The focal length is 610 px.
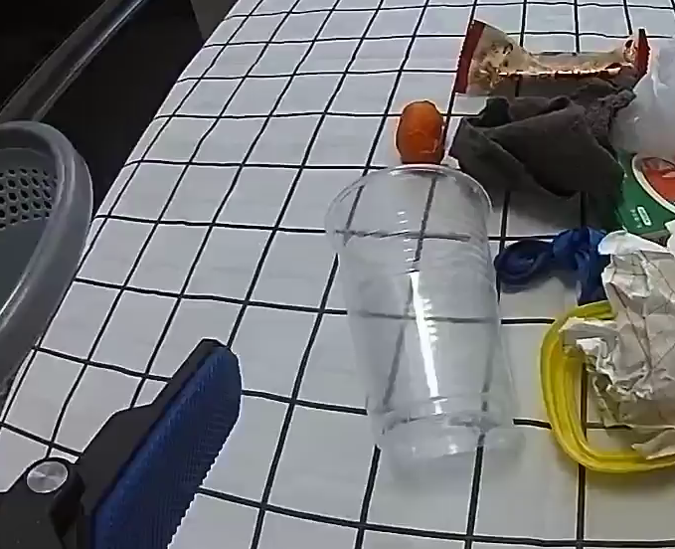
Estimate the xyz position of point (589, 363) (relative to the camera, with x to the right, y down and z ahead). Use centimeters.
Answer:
(8.9, 3.4, 20.7)

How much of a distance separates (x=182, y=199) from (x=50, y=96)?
470 mm

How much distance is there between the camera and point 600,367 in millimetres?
197

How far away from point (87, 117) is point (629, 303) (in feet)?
2.50

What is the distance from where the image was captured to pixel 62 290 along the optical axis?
0.32 metres

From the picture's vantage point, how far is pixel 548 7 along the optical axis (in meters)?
0.40

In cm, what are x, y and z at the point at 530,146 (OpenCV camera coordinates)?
(8.5, -5.6, 25.7)

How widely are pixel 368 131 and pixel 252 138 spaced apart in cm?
7.5

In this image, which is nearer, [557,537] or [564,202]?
[557,537]

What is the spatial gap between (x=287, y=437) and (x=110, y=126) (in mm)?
696

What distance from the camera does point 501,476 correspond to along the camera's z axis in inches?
8.26

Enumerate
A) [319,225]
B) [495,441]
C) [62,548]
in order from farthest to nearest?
[319,225]
[495,441]
[62,548]

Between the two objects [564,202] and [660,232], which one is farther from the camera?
[564,202]

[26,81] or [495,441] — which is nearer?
[495,441]

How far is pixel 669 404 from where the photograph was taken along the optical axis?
174 mm

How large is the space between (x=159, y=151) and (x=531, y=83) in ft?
0.80

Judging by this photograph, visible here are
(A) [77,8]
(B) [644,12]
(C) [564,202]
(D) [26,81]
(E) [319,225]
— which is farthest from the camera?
(A) [77,8]

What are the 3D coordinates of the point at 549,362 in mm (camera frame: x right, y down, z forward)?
(78, 35, 220)

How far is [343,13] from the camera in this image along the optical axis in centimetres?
45.6

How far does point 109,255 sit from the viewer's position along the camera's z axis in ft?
1.10

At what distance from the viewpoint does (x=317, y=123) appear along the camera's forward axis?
368 mm

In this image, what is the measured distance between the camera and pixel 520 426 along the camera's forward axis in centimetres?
22.0

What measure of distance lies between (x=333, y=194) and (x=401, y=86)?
0.10 m
